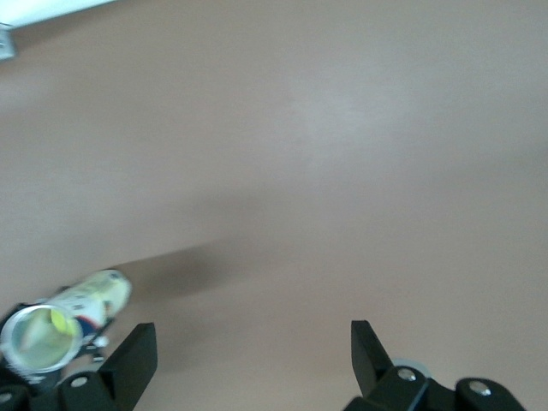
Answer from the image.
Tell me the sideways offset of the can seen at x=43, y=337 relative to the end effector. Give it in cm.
26.6cm left

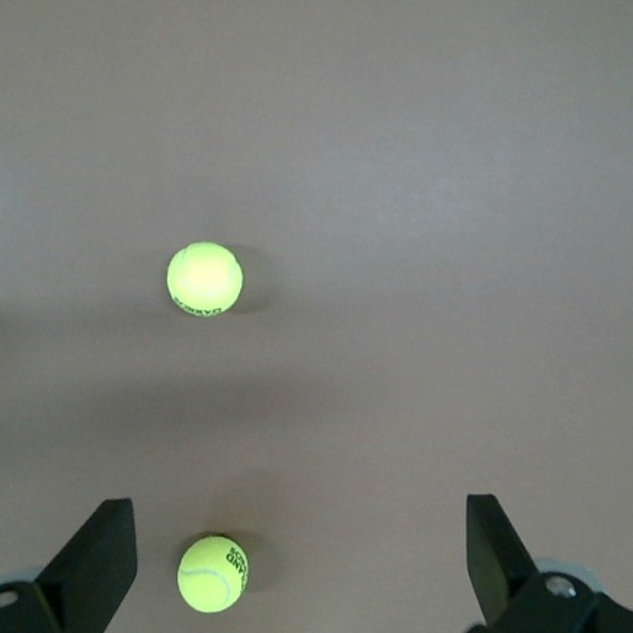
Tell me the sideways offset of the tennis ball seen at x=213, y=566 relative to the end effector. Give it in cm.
10.2cm left

